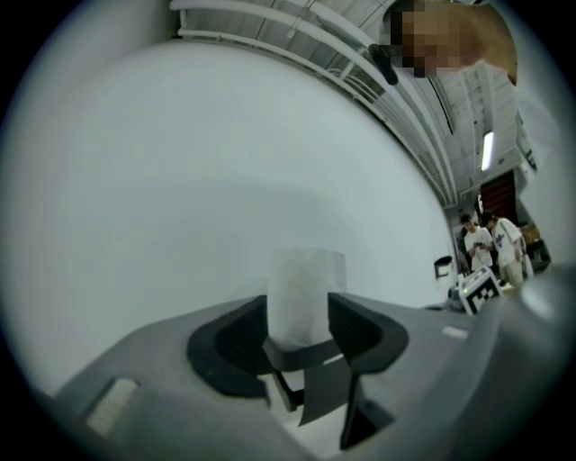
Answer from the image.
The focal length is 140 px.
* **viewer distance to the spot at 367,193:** 18 inches
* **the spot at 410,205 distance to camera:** 29 inches
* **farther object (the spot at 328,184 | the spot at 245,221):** the spot at 328,184
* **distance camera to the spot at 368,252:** 15 inches
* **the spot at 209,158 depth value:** 9 inches
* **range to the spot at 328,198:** 14 inches
